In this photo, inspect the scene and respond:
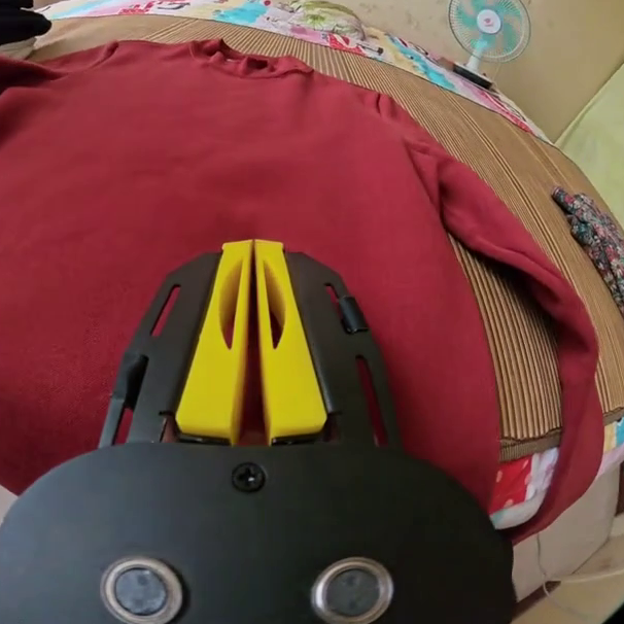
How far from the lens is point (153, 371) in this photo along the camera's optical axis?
0.07 metres

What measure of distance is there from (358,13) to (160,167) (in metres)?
1.50

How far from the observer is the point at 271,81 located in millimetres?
266

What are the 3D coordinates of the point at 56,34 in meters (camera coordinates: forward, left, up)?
(0.259, 0.543, 0.602)

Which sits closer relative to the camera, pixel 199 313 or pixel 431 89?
pixel 199 313

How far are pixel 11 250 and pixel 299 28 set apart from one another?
960mm

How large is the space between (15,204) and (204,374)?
0.598 ft

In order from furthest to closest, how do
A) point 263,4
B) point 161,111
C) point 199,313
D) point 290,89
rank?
point 263,4 → point 290,89 → point 161,111 → point 199,313

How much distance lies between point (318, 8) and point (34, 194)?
1233 millimetres

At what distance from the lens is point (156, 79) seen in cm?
21.0

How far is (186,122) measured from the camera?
18.9 centimetres

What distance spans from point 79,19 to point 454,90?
3.646 ft

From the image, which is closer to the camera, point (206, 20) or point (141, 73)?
point (141, 73)

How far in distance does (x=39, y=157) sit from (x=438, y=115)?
59.7 cm

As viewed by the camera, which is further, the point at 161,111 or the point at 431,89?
the point at 431,89

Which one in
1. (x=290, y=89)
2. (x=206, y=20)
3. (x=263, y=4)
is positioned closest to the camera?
(x=290, y=89)

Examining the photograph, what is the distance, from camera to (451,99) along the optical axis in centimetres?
56.6

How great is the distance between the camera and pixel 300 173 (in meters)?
0.20

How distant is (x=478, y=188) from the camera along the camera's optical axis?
22.9 cm

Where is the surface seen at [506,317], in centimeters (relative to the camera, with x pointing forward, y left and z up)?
(21.1, -15.7, -1.1)

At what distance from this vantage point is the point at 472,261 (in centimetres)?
23.1

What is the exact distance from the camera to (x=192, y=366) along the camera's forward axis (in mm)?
71

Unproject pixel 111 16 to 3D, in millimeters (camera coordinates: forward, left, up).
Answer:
(353, 481, 750)
